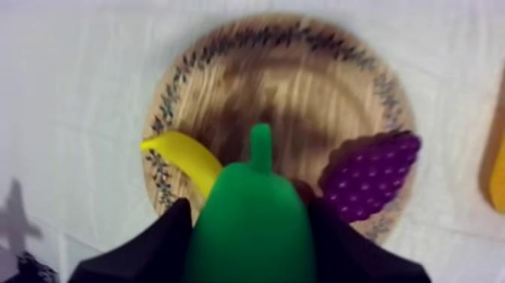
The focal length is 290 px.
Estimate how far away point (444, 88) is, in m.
0.289
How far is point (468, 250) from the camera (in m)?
0.308
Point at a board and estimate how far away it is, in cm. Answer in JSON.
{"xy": [300, 82], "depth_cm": 29.9}
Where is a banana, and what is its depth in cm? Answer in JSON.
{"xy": [185, 156], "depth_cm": 28.8}
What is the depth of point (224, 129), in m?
0.317
